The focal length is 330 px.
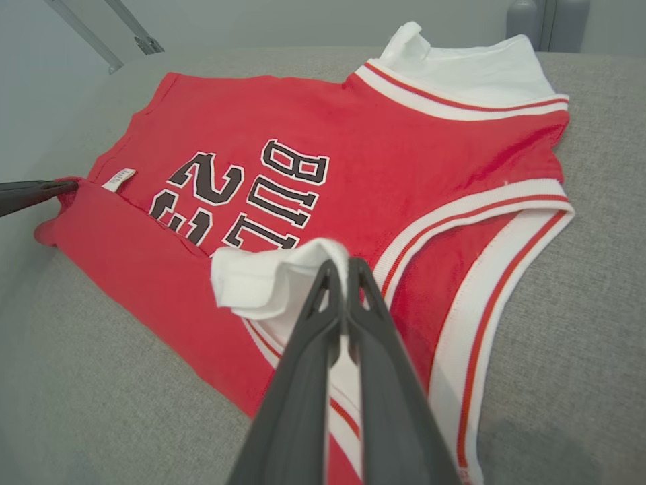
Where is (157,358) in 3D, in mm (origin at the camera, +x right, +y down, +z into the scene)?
(-109, 77, 222)

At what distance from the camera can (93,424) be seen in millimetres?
220

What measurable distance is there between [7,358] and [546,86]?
1.592 feet

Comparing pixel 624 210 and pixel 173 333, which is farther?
pixel 173 333

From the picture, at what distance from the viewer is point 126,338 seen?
0.241 metres

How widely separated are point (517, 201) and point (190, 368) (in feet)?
0.698

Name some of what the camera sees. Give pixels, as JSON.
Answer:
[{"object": "pale grey wall", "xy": [305, 19]}]

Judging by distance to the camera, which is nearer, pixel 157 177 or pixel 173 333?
pixel 173 333

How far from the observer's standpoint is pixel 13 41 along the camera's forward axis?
65.0 cm

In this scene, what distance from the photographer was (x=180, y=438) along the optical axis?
0.191 meters

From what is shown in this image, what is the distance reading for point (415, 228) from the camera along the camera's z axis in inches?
7.26

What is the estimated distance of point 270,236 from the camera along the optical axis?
222 millimetres

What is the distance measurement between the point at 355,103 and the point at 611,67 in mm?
160

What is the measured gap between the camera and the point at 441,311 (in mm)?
161

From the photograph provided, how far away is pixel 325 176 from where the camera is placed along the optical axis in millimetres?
230

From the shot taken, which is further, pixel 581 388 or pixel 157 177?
pixel 157 177

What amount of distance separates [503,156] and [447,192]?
0.120 ft

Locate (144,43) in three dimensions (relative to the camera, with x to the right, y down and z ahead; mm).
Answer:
(-460, -513, 848)
